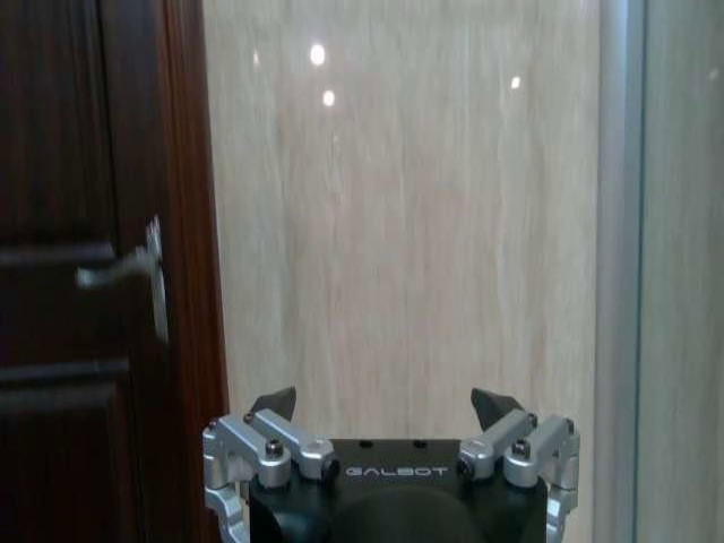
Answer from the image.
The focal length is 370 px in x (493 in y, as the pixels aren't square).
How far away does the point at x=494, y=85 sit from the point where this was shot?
I'd say 18.4 in.

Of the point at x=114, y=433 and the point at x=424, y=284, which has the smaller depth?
That would be the point at x=424, y=284.

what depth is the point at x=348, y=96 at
It's roughly 18.3 in from the lens.

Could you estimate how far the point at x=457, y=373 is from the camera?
Close to 19.3 in.

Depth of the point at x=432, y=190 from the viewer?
Roughly 18.7 in from the viewpoint.

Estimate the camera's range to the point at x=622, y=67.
17.4 in.

